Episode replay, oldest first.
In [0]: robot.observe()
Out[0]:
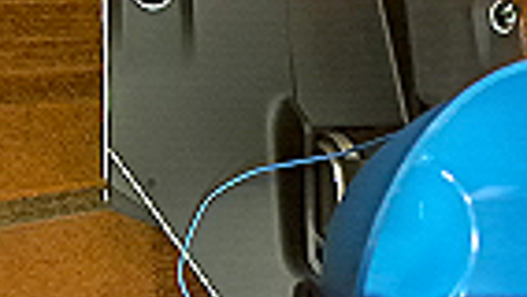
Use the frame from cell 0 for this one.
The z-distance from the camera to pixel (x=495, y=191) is 0.171 m.
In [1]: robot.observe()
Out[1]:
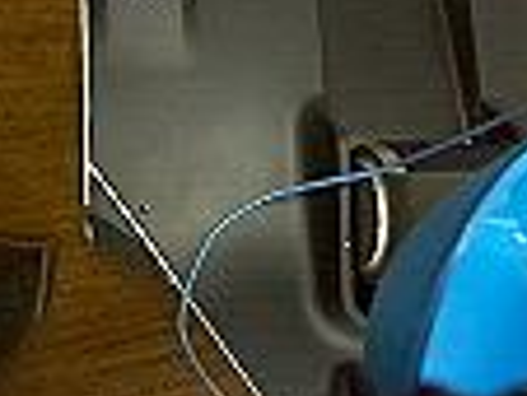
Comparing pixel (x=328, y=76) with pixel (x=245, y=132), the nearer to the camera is pixel (x=245, y=132).
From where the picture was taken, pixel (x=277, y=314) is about 0.384 m away.
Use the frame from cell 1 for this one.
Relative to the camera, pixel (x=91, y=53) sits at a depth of 0.390 m.
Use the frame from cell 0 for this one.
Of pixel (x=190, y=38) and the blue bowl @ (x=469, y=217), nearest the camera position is the blue bowl @ (x=469, y=217).
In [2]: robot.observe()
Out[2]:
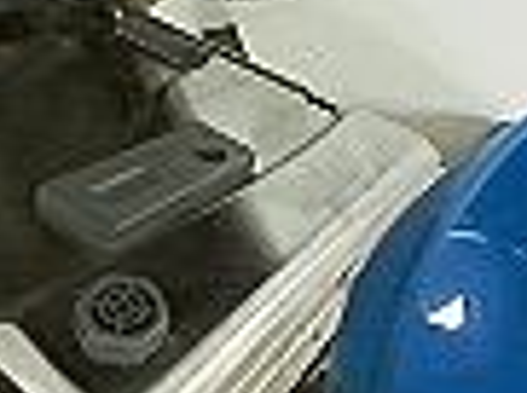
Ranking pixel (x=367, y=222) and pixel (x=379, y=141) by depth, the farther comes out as pixel (x=379, y=141).
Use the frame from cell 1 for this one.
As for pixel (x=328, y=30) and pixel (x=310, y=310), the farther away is pixel (x=328, y=30).
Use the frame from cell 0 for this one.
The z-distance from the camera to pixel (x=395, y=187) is 0.094 m.
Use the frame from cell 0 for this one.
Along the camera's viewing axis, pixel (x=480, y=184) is 0.172 m out.
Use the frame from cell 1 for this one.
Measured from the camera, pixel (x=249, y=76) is 0.415 m away.
